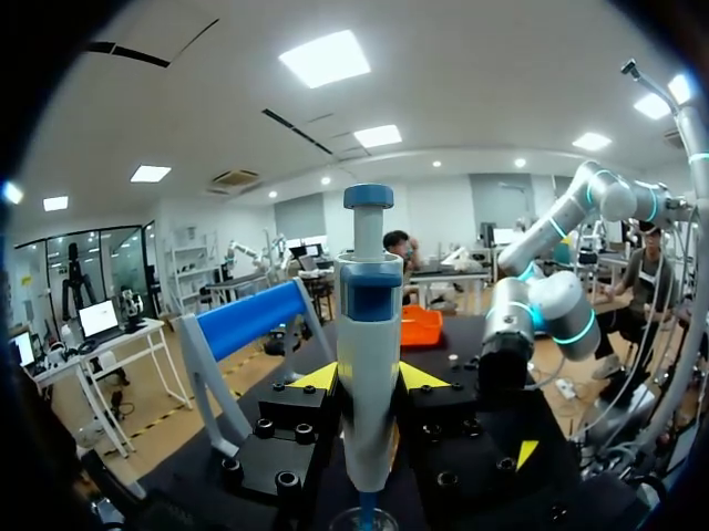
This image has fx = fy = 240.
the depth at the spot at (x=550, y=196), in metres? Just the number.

4.408

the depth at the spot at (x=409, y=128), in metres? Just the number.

2.786

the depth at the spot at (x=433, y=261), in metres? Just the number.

2.684

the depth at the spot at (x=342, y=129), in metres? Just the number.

2.684

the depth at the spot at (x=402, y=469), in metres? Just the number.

0.266

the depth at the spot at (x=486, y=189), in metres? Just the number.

4.846

